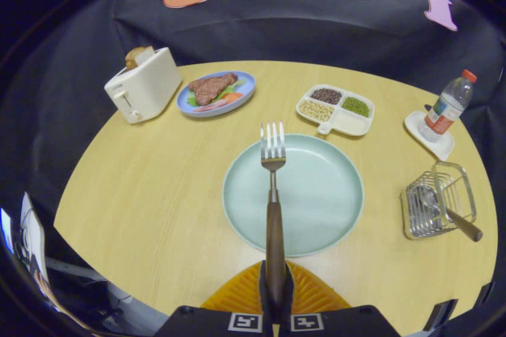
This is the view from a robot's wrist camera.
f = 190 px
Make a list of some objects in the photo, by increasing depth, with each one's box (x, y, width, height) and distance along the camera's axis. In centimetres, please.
1. light green plate: [222, 135, 142, 122], 28.8 cm
2. white toaster: [104, 47, 78, 77], 29.5 cm
3. white divided tray: [296, 84, 78, 52], 36.4 cm
4. steak: [188, 73, 50, 33], 39.2 cm
5. blue oval plate: [176, 71, 79, 47], 42.8 cm

